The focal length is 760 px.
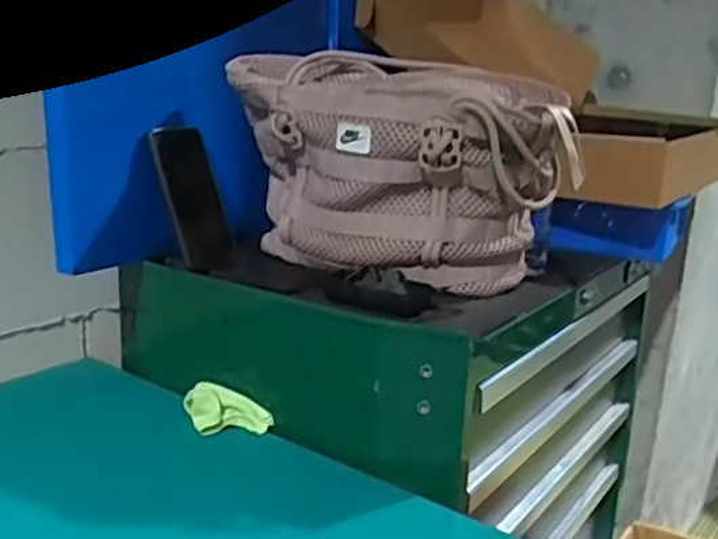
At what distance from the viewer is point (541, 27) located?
1474 millimetres

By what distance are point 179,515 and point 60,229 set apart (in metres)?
0.324

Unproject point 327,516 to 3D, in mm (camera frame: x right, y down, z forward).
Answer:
(-27, 210, 647)

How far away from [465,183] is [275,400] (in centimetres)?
30.2

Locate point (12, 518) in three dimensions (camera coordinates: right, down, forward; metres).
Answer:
(-0.290, 0.208, 0.638)

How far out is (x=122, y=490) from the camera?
0.671 m

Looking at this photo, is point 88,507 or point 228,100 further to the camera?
point 228,100

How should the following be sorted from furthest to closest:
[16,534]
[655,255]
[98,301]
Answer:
[655,255]
[98,301]
[16,534]

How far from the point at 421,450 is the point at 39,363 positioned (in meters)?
0.517

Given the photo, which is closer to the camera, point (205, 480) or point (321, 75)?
point (205, 480)

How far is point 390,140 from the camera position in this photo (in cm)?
76.7

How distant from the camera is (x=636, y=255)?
113.6cm

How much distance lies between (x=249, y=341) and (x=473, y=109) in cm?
33.0

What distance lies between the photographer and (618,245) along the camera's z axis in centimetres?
113.9

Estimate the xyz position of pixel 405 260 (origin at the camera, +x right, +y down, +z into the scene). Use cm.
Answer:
(5.0, -0.9, 82.2)

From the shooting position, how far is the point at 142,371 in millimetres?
933

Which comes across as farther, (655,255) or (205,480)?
(655,255)

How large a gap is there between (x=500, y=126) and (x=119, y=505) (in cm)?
49.7

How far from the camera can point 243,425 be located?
2.598 ft

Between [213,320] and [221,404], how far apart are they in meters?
0.090

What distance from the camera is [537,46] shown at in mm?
1488

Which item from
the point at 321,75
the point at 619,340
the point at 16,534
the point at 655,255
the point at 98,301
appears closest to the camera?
the point at 16,534

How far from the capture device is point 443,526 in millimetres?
641
